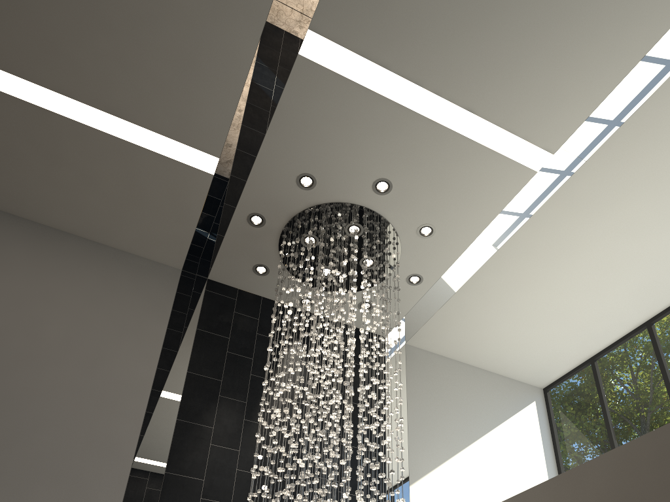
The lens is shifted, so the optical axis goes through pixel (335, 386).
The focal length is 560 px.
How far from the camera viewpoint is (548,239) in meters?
5.76

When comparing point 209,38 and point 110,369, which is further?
point 110,369

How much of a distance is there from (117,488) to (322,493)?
6.90 ft

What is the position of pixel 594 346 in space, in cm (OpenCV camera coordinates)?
(333, -51, 725)

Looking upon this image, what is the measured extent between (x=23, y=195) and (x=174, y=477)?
318cm

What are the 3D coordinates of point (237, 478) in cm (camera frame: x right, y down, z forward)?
(-94, 89, 548)

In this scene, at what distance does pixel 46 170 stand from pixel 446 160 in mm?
3728

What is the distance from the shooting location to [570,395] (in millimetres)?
7639

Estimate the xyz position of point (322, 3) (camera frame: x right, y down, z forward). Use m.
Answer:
(-0.09, -2.72, 4.01)

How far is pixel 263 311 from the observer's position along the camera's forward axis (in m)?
6.60

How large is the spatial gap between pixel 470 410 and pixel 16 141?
225 inches

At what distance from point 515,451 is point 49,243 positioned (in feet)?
19.6

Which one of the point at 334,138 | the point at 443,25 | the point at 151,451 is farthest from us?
the point at 151,451

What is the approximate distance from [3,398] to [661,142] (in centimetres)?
607

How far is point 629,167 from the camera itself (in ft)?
16.4

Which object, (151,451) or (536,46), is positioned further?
(151,451)

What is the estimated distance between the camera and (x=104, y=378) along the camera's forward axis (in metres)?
5.38

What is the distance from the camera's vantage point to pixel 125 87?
15.1 feet

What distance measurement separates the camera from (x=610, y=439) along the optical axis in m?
6.81

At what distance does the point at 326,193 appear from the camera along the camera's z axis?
5404mm

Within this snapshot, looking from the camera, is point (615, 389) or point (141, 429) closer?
point (141, 429)

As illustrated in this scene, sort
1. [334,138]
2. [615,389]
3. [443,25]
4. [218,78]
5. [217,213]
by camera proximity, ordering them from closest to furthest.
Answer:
1. [443,25]
2. [218,78]
3. [334,138]
4. [217,213]
5. [615,389]

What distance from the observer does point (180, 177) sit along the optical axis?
17.4ft
